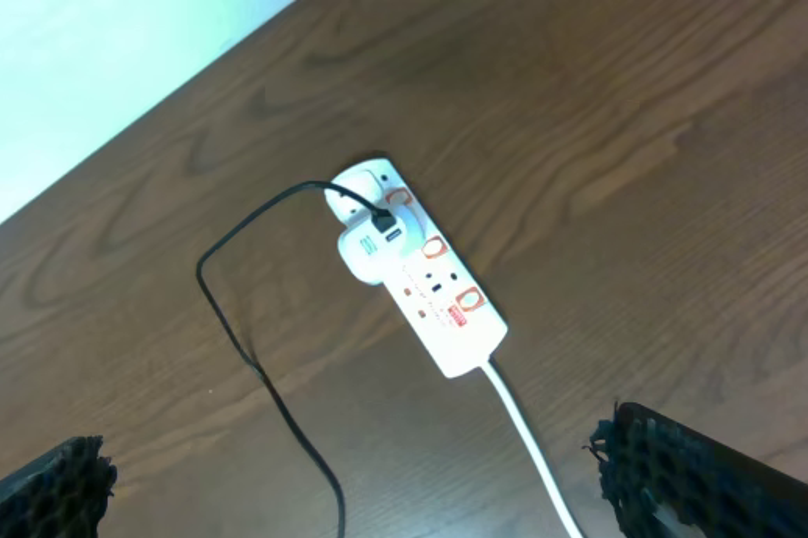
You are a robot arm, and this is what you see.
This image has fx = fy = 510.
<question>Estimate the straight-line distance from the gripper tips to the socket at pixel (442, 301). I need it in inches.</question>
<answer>13.4 inches</answer>
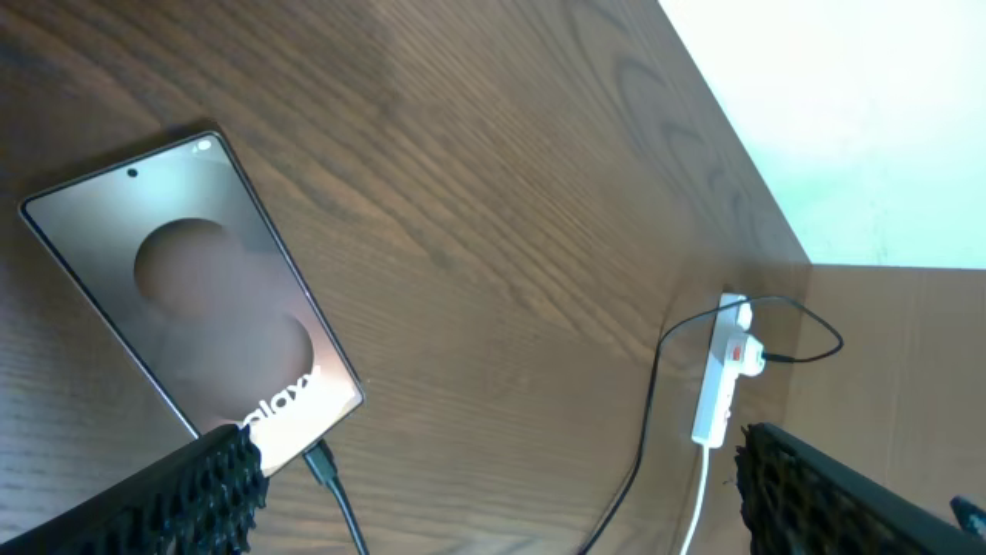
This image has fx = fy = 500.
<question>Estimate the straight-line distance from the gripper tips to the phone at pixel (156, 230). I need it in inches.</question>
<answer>7.5 inches</answer>
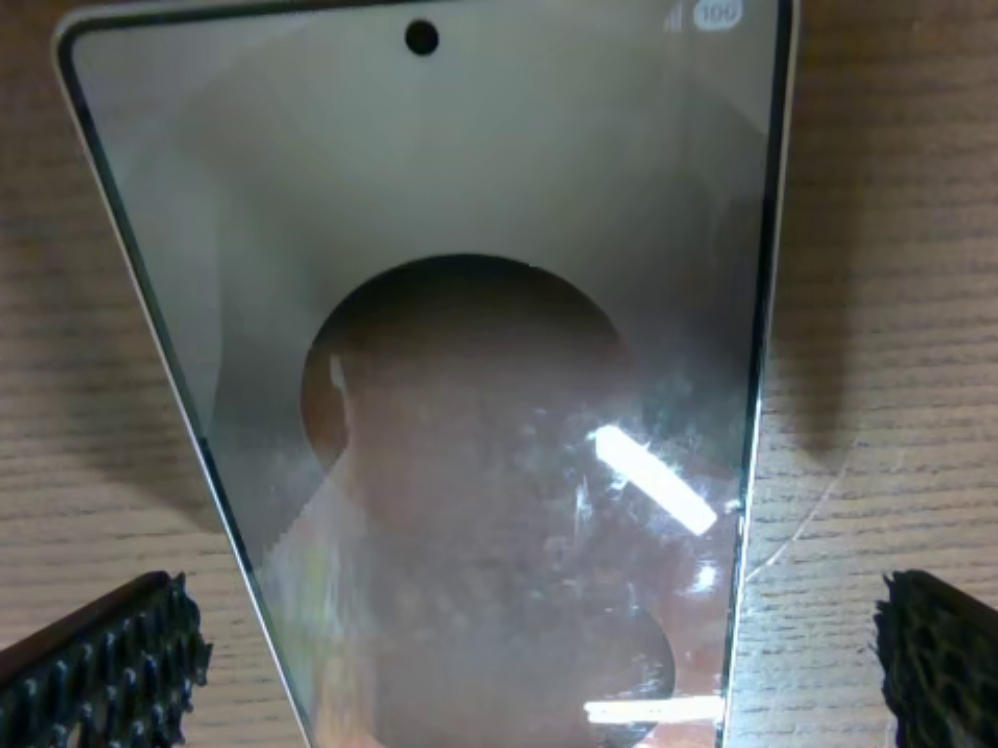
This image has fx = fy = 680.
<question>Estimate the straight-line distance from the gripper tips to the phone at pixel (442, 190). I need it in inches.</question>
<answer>2.3 inches</answer>
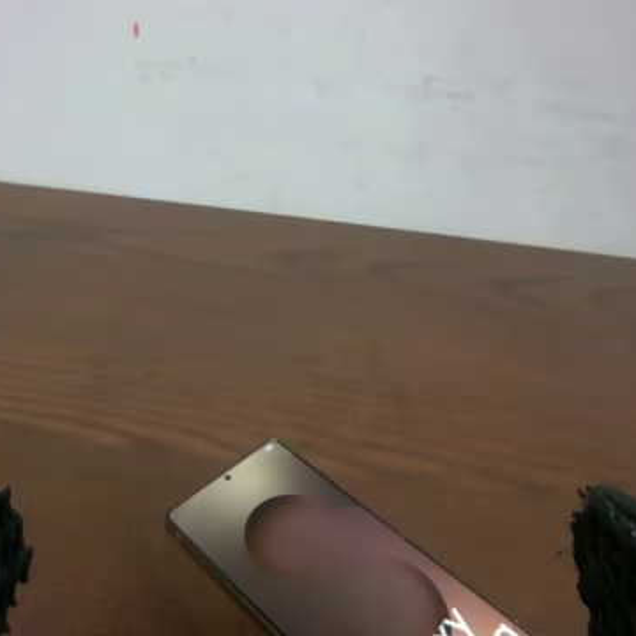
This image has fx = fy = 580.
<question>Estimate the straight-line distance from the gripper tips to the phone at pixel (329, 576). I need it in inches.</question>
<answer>7.1 inches</answer>
